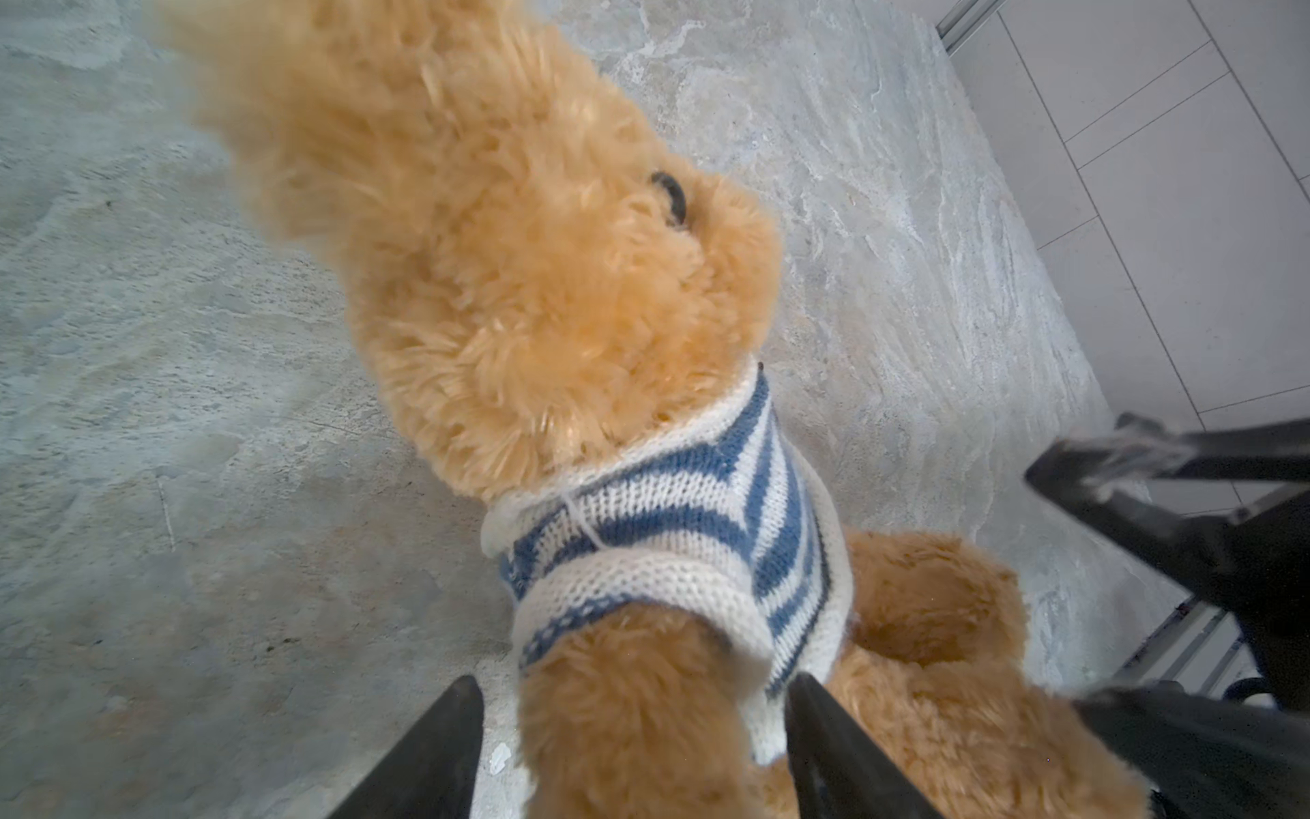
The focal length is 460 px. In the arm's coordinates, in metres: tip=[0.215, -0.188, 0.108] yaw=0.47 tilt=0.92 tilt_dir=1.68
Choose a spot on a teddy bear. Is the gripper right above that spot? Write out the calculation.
Teddy bear: at (557, 271)
Going straight down, the gripper lands at: (628, 701)
Gap right in the picture ~ -0.028 m
Gap up in the picture ~ 0.074 m
Picture right, in the arm's axes = (cos(yaw), sin(yaw)) = (cos(0.47), sin(0.47)) = (0.892, 0.453)
Picture up, in the arm's axes = (-sin(yaw), cos(yaw)) = (-0.453, 0.892)
Move = gap right * picture right + gap up * picture up = -0.028 * (0.892, 0.453) + 0.074 * (-0.453, 0.892) = (-0.058, 0.053) m
Target = tip + move = (0.215, -0.188) + (-0.058, 0.053) = (0.157, -0.135) m
Distance to move = sqrt((-0.058)**2 + 0.053**2) = 0.079 m
Lined up (within 0.02 m)? 0.079 >= 0.02, so no
